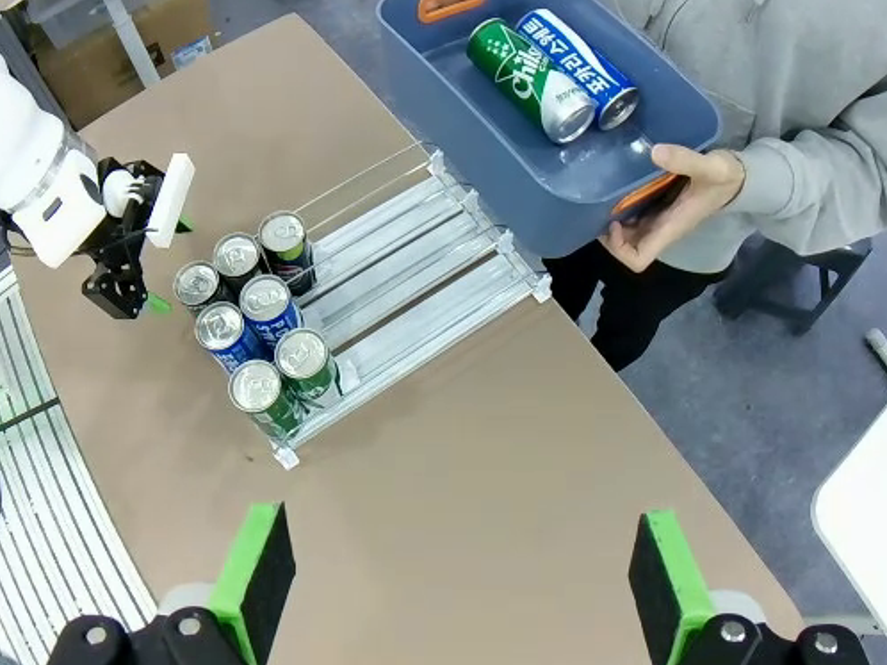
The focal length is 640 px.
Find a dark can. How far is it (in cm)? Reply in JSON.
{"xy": [287, 252], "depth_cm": 66.8}
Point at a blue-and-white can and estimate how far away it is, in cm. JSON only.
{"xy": [617, 97], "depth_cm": 55.1}
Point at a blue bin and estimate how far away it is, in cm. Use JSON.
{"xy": [553, 193], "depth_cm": 47.4}
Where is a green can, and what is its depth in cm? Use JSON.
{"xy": [506, 56], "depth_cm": 56.9}
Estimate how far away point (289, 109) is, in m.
0.885
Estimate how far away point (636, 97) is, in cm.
57.4
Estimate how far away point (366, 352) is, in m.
0.749
